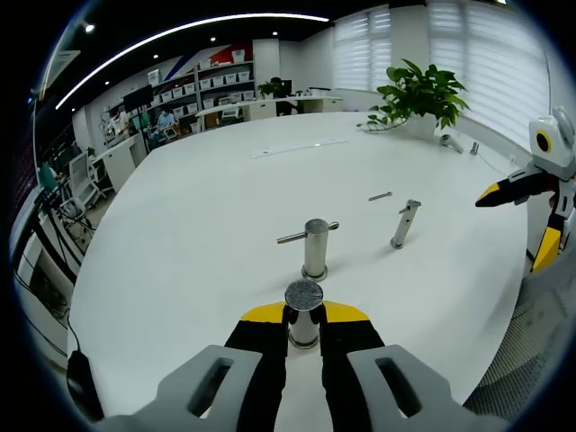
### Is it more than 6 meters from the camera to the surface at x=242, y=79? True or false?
False

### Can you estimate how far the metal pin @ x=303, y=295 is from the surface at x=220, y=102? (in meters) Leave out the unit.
4.98

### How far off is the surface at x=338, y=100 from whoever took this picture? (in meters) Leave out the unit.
2.72

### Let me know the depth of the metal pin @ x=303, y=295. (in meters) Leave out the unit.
0.10

